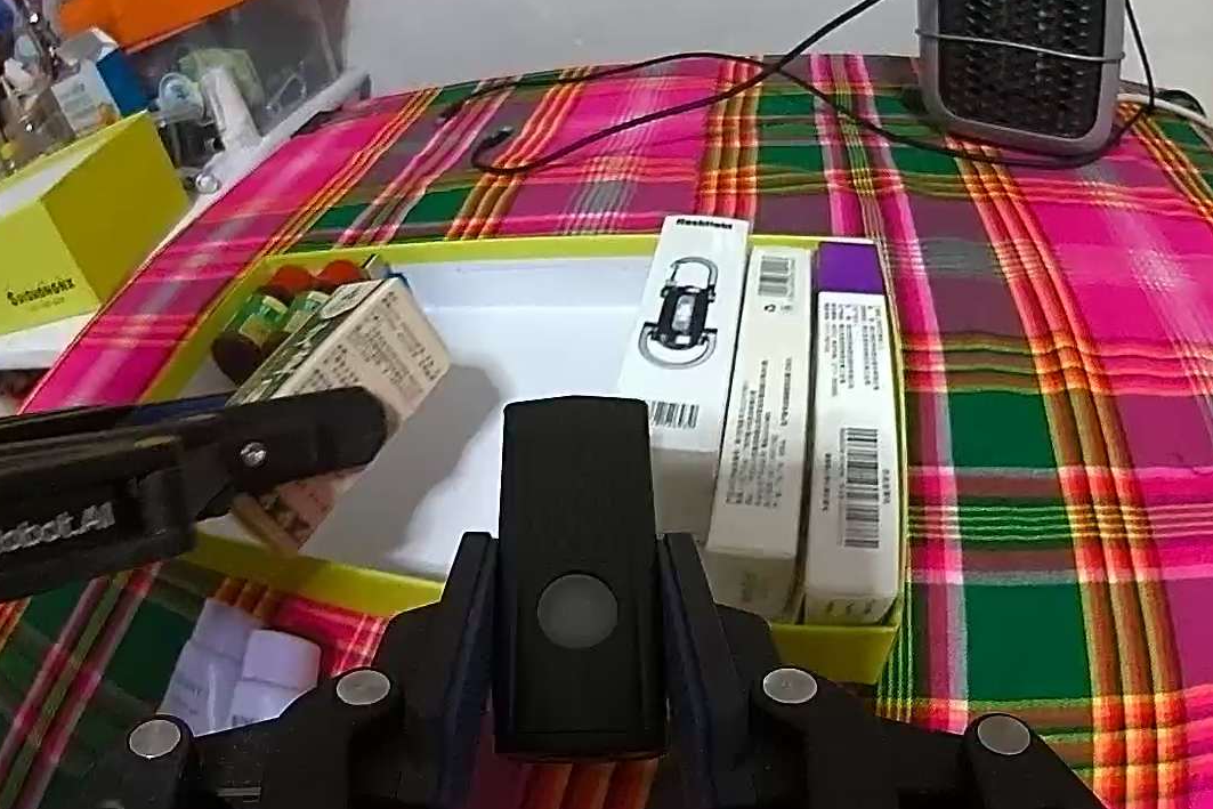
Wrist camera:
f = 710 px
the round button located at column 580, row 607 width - 0.5 in
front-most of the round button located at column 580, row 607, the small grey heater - The round button
